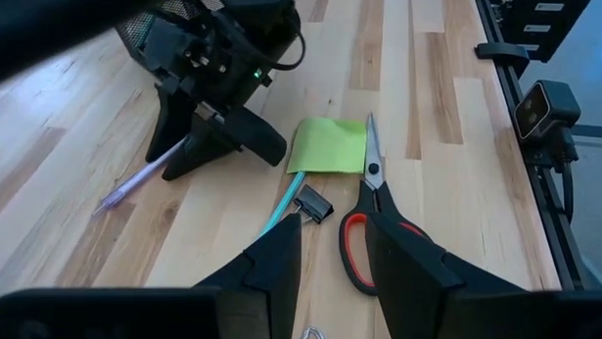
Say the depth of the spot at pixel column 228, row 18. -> 25 cm
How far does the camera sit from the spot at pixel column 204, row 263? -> 27 cm
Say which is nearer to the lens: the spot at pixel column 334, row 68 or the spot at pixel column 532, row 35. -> the spot at pixel column 334, row 68
